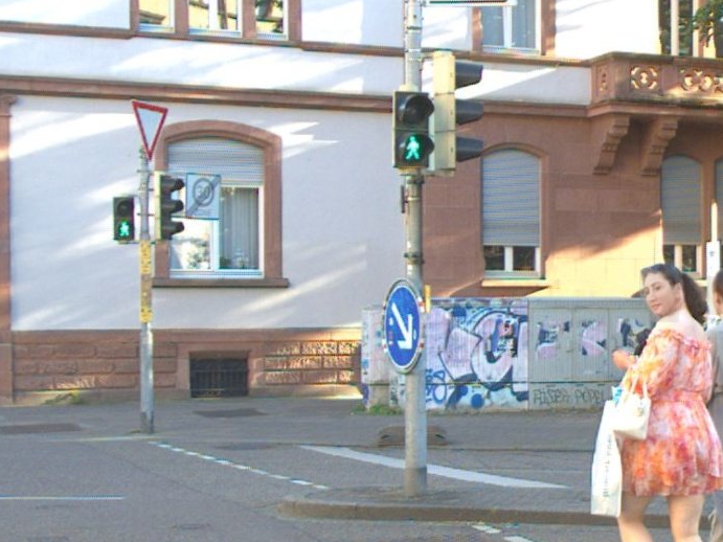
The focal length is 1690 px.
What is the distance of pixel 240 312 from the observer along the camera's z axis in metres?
28.4

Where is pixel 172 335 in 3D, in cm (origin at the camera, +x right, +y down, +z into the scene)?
(-302, 100, 2800)

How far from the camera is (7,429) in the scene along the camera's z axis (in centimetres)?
2339

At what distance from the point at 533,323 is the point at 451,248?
14.8 ft

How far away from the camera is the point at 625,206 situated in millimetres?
30452

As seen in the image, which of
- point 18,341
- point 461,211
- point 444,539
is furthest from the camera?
point 461,211

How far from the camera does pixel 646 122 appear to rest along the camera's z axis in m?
30.3

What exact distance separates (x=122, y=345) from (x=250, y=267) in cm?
266

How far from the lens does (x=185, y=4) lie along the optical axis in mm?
28257

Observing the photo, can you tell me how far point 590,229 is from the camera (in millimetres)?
30203

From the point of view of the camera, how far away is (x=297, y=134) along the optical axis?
2872 cm

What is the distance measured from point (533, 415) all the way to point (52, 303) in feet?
26.7

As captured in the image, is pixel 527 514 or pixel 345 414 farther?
pixel 345 414

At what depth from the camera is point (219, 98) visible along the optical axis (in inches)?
1112

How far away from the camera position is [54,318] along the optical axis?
27.5m

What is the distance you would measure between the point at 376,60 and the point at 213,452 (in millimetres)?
11130

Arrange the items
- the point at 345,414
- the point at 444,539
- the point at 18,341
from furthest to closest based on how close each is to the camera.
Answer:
the point at 18,341 > the point at 345,414 > the point at 444,539

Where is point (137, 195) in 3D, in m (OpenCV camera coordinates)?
(-3.54, -1.16, 27.89)

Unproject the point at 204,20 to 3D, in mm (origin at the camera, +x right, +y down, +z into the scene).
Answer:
(-2987, -4593, 33372)

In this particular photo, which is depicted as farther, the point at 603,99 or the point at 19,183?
the point at 603,99

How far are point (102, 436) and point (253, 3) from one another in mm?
9076

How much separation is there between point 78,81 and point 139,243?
5.67m

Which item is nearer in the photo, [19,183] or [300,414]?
[300,414]
